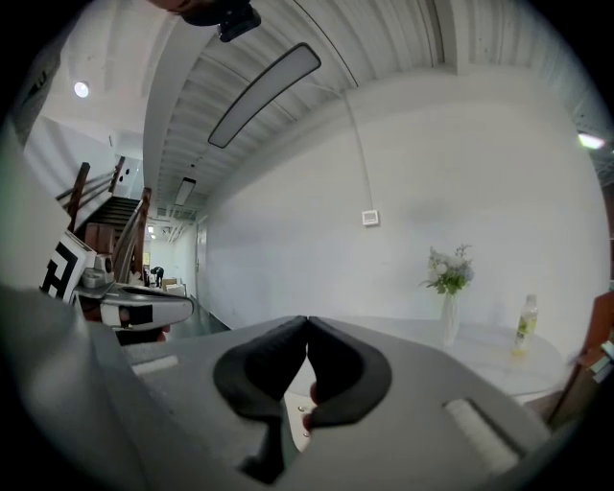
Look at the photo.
If I'm looking through this camera, how far away is pixel (x=210, y=256)?
About 2412mm.
Estimate the true distance between pixel (x=412, y=306) and pixel (x=273, y=305).
About 1090mm.
camera to pixel (x=177, y=182) distance pls
About 2124mm.
Would you say pixel (x=412, y=306) is behind pixel (x=291, y=268), depth-wise, from the camera's view?
No.
